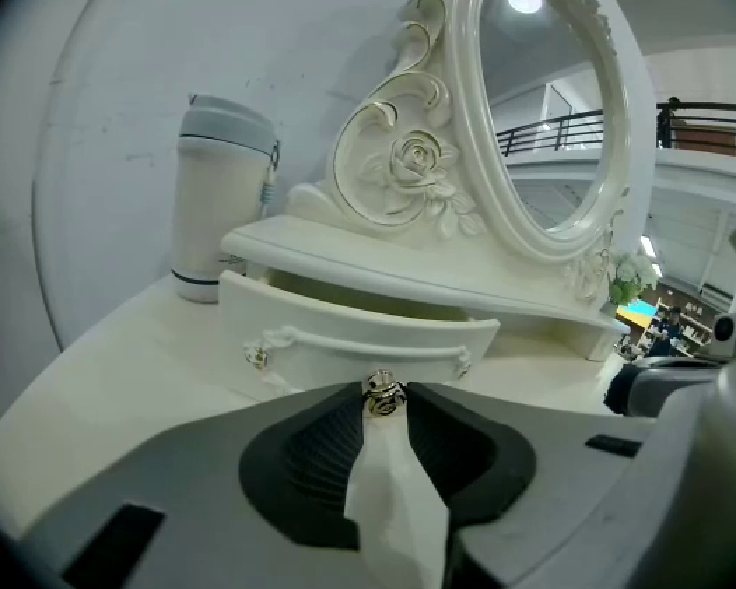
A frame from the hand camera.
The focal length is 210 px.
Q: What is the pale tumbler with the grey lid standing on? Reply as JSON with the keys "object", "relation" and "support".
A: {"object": "tumbler", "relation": "on", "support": "white tabletop"}
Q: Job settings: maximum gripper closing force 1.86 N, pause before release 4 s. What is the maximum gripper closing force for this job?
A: 1.86 N
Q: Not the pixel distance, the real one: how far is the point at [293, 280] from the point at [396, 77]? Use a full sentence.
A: Between the point at [293, 280] and the point at [396, 77], the distance is 23.6 centimetres.
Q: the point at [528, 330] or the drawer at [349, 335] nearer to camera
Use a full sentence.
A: Measured from the camera, the closer of the point at [528, 330] and the drawer at [349, 335] is the drawer at [349, 335].
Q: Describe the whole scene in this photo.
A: A gripper with black ribbed fingers holds a small, shiny gold and silver object in front of a white dressing table with a partly open drawer. The table has an oval mirror in a carved frame with rose decorations, and a pale tumbler with a grey lid stands on the left. A large indoor space with a railed upper level is visible in the background on the right.
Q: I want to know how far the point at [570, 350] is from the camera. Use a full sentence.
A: In this image, the depth of the point at [570, 350] is roughly 31.3 centimetres.
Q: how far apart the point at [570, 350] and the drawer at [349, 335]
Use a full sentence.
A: From the point at [570, 350] to the drawer at [349, 335] it is 47.1 centimetres.
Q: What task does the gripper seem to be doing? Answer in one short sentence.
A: It seems to be putting a small shiny item into the open drawer or taking it out.
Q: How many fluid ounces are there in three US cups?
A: Three US cups hold 24 US fluid ounces.
